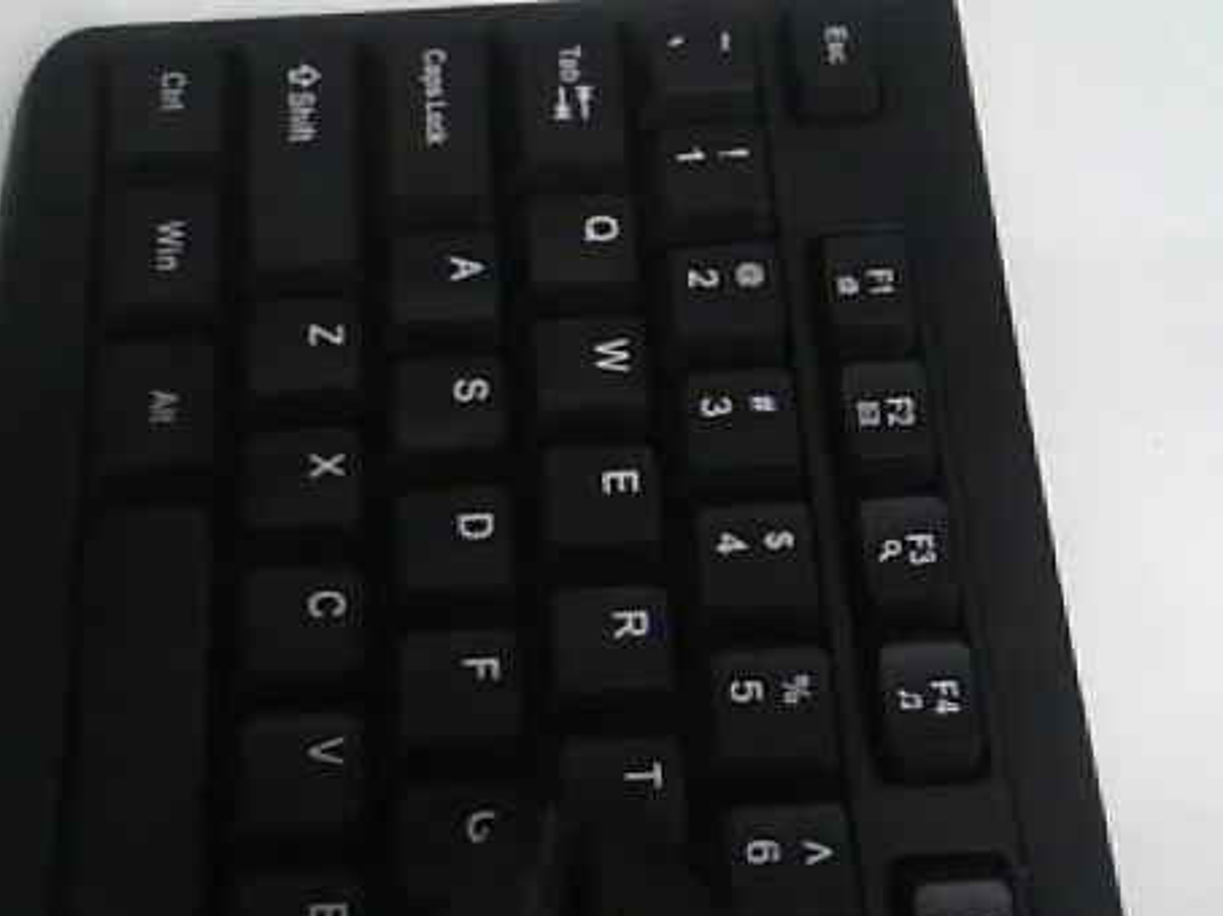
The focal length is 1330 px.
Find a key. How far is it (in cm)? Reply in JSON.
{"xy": [303, 149], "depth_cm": 18.5}
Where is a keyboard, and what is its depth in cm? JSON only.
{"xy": [495, 406], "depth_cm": 17.2}
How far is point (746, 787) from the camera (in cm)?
15.8
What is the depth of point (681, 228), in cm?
18.1
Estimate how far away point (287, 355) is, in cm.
17.6
